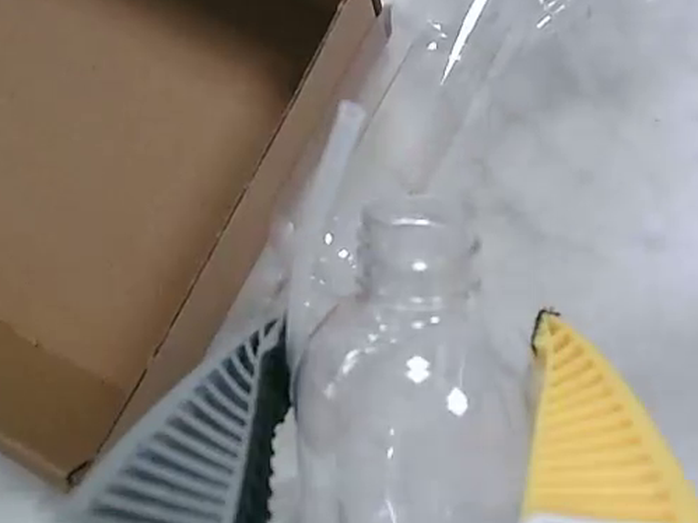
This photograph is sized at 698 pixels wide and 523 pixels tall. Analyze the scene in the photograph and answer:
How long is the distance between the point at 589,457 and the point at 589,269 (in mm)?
116

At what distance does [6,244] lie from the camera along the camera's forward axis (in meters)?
0.21

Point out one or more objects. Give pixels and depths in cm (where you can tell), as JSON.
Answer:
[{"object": "clear bottle", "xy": [406, 388]}, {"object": "cardboard box", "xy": [107, 150], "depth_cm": 20.4}]

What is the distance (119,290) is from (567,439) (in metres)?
0.16

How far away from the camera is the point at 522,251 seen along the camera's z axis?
0.19 metres

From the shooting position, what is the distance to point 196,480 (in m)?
0.09

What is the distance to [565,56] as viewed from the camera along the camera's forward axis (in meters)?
0.19

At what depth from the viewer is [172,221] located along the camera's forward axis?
0.666 ft

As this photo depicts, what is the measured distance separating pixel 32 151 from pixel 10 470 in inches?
4.07

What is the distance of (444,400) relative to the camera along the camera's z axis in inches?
3.93

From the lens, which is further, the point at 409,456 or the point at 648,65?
the point at 648,65

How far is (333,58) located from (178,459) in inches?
4.80

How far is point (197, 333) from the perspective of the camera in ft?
0.61

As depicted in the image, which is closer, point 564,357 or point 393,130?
point 564,357

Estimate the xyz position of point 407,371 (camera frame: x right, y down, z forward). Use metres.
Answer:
(0.009, 0.017, 0.102)

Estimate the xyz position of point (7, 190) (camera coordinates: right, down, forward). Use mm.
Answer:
(-111, -23, 207)

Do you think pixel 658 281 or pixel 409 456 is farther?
pixel 658 281

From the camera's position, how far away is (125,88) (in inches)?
7.99
